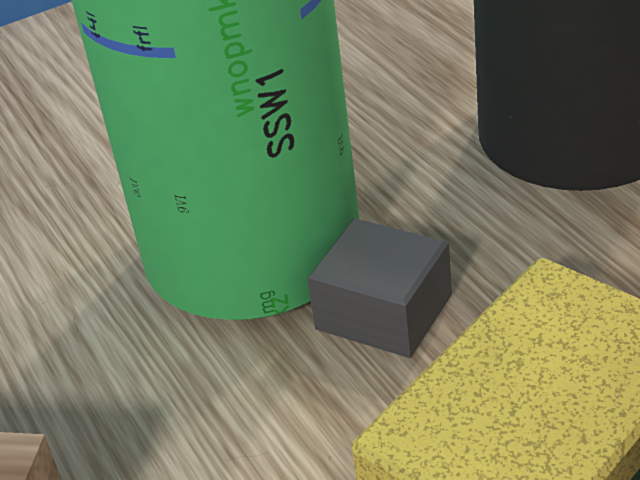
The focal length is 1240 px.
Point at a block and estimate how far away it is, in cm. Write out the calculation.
Position in the image: (381, 286)
Edges: (317, 266), (444, 305)
Apparent span = √((444 − 317)² + (305 − 266)²) = 133 px
Physical span ≈ 4.4 cm
Depth = focal length × physical span ÷ apparent span = 1240 × 4.4 ÷ 133 = 41.0 cm
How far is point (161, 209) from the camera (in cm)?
38.2
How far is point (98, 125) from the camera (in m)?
0.51
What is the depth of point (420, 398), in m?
0.34
